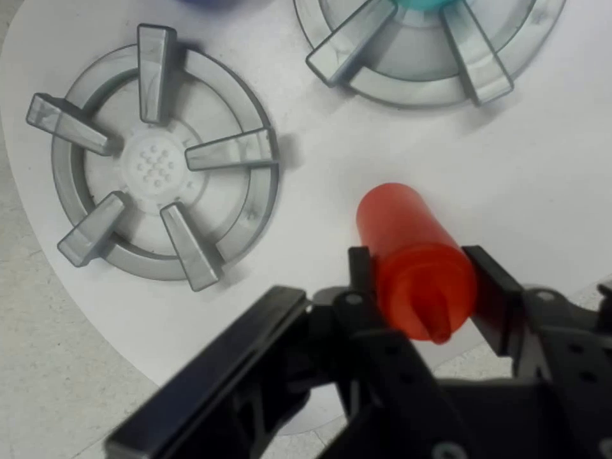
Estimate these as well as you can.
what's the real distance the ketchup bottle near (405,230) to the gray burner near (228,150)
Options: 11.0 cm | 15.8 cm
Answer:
11.0 cm
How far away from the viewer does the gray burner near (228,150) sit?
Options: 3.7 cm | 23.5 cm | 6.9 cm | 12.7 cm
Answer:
23.5 cm
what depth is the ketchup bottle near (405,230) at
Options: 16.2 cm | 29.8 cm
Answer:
16.2 cm
